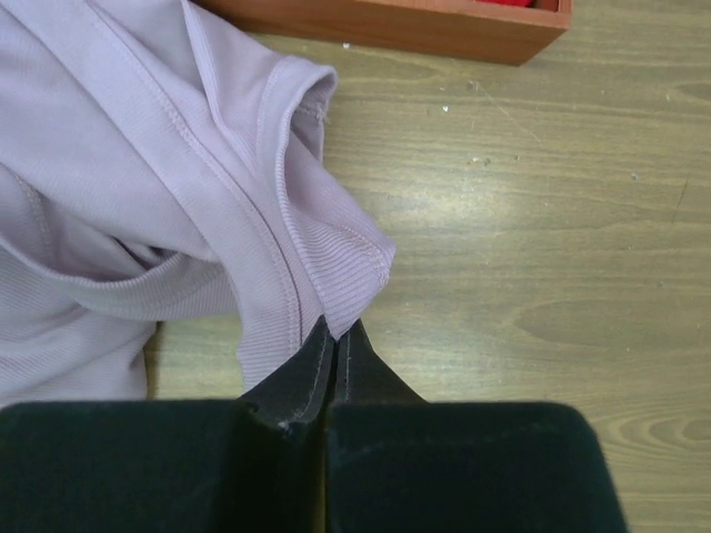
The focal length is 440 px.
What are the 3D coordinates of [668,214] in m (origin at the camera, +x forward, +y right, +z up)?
(0.262, 0.188, 0.033)

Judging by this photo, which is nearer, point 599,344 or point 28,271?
point 28,271

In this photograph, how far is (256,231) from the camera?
174mm

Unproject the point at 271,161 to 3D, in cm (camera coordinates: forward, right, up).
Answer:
(15.9, -3.2, 3.9)

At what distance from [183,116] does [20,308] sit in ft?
0.368

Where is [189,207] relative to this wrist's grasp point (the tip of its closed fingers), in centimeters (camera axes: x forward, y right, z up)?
(2.9, -6.3, 4.5)

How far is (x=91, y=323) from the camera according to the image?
8.26 inches

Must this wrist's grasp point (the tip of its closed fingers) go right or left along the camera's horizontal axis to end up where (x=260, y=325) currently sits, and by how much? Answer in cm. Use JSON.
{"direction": "left", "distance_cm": 3.2}

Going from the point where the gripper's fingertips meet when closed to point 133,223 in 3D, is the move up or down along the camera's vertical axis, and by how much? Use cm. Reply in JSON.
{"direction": "up", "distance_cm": 3.8}

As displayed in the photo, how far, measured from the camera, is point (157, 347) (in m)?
0.246

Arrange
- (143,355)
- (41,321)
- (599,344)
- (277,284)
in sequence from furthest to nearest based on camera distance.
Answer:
(599,344) → (143,355) → (41,321) → (277,284)

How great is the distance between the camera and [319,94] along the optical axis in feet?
0.639

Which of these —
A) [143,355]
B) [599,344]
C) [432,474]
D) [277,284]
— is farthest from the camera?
[599,344]

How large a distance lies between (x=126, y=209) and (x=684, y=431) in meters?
0.347

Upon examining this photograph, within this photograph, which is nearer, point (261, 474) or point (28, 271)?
point (261, 474)

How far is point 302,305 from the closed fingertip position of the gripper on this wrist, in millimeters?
23

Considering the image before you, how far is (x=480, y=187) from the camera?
9.86 inches

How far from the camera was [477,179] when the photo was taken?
0.250m

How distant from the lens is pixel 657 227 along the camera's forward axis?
0.262m

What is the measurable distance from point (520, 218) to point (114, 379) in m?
0.240

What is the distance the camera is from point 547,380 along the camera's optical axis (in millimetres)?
267

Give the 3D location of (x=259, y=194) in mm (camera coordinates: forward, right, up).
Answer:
(175, -40, 30)

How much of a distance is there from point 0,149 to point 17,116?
16 millimetres

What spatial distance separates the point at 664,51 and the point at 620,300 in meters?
0.148

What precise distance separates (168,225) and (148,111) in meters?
0.048

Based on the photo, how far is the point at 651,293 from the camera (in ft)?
0.873

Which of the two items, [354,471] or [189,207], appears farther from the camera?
[189,207]
